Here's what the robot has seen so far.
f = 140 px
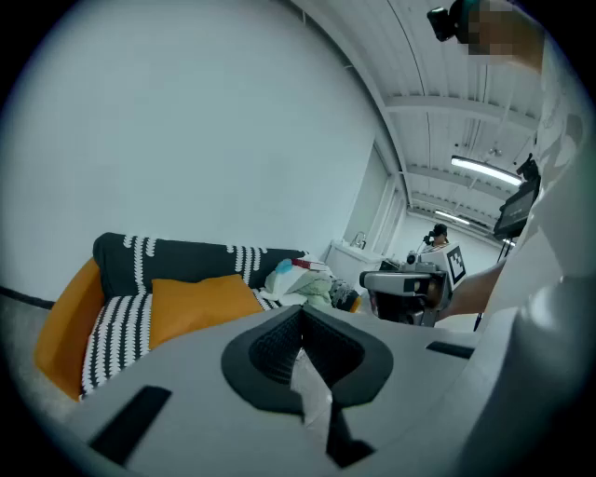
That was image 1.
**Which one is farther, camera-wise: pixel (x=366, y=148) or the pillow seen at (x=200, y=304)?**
pixel (x=366, y=148)

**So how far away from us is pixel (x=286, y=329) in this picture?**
roughly 0.08 meters

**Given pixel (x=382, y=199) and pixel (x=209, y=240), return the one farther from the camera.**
pixel (x=382, y=199)

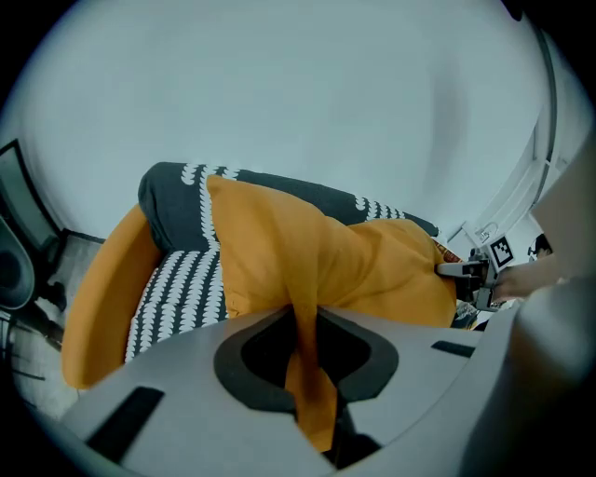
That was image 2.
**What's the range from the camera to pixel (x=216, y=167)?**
roughly 0.36 meters

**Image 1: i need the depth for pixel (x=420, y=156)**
roughly 2.04 meters

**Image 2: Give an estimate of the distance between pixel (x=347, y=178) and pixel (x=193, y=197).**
roughly 0.51 meters

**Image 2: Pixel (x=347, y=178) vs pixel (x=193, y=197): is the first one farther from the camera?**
yes

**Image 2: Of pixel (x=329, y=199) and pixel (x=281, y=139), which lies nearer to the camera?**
pixel (x=281, y=139)

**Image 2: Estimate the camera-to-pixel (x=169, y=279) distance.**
roughly 0.35 meters

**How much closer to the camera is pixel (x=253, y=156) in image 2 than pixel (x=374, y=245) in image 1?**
2.57 meters

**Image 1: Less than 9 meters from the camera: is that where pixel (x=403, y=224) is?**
yes

